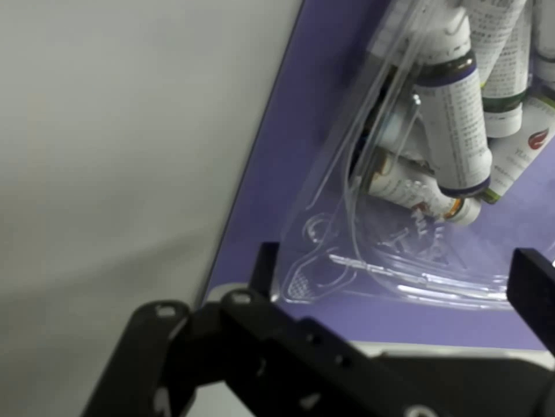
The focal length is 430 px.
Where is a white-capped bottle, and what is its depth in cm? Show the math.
Location: (447, 82)
Edge pixels: (421, 110), (481, 98)
Span in the image = √((481 - 421)² + (110 - 98)²) = 61 px
Actual span ≈ 2.3 cm
Distance = focal length · actual span / span in the image = 430 · 2.3 / 61 = 16.2 cm
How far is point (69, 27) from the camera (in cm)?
15.3
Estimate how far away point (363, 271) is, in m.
0.264
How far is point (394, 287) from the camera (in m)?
0.279
